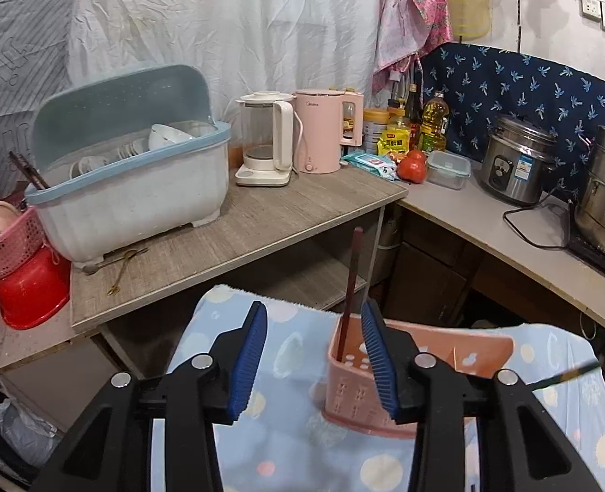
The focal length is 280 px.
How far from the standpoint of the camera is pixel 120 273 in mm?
426

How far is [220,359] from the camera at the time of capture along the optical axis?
8.2 centimetres

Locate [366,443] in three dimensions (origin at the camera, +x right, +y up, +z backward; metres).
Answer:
(0.074, -0.240, -0.278)

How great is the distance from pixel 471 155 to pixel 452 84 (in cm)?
33.6

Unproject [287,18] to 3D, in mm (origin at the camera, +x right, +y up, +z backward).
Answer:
(-54, 694, -666)

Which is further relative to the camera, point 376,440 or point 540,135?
point 540,135

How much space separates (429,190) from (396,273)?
0.349m

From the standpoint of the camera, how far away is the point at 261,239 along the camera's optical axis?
52.6 cm

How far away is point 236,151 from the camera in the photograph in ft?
2.540

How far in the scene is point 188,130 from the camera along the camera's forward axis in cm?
57.8

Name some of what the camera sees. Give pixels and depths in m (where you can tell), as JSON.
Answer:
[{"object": "pink kettle", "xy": [320, 136], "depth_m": 0.728}, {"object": "white glass kettle", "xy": [264, 141]}, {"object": "single dark red chopstick", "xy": [351, 284]}, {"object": "blue-lidded dish drainer box", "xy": [128, 192], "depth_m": 0.401}, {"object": "light blue cloth", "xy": [294, 451], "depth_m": 0.272}, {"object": "steel rice cooker", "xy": [516, 159], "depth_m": 0.651}]

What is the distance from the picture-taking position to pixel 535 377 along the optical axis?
0.298 m

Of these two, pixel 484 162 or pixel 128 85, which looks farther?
pixel 484 162

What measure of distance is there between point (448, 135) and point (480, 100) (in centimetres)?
26.9

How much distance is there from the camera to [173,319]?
0.729 meters

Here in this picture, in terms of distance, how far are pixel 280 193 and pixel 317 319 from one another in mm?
362

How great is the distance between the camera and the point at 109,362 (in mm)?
460

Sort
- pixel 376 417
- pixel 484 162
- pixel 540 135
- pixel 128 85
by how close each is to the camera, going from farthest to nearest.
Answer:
1. pixel 484 162
2. pixel 540 135
3. pixel 128 85
4. pixel 376 417
